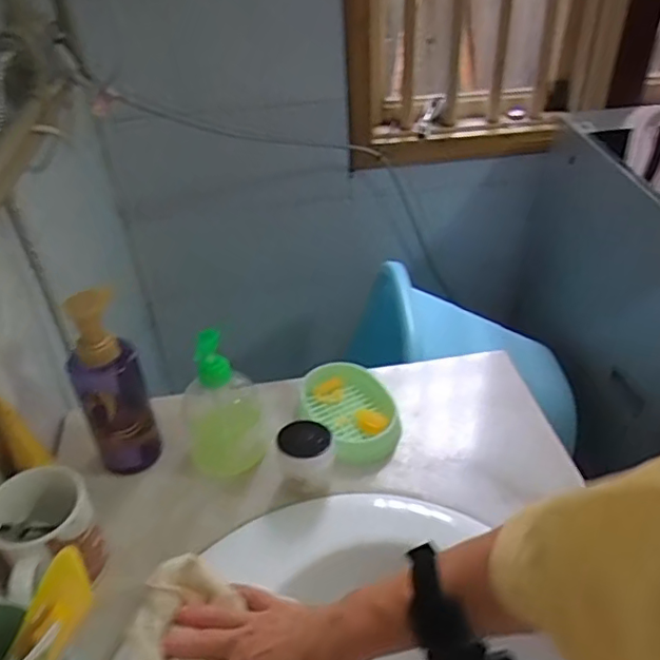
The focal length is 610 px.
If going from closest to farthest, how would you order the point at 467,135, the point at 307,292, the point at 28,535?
the point at 28,535 → the point at 467,135 → the point at 307,292

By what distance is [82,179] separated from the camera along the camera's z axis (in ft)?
3.810

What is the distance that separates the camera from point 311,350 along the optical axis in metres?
1.525

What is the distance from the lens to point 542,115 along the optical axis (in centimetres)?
130.3

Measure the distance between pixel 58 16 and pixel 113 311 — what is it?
663 millimetres

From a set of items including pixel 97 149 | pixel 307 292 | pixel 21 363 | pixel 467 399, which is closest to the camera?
pixel 21 363

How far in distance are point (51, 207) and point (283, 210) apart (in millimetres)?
451

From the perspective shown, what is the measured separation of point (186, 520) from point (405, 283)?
67.1 cm

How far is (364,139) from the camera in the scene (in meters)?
1.309

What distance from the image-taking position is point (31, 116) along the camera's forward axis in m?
0.639

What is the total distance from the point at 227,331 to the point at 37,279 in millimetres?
781

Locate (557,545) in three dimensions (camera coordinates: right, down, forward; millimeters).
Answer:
(131, 124, 351)

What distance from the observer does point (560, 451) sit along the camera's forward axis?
674 mm

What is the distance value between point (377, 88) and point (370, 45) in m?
0.111

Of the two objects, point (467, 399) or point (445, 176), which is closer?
point (467, 399)

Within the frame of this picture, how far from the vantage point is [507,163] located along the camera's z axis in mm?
1268

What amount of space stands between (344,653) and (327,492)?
21.6 cm

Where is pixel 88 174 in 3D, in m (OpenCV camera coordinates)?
(-0.460, -0.296, 1.159)

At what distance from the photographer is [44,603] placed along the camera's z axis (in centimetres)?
37.6

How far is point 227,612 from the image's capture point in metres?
0.503

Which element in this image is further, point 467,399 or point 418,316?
point 418,316

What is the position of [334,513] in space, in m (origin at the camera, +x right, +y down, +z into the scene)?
(0.005, 0.186, 0.619)

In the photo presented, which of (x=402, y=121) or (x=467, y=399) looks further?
(x=402, y=121)
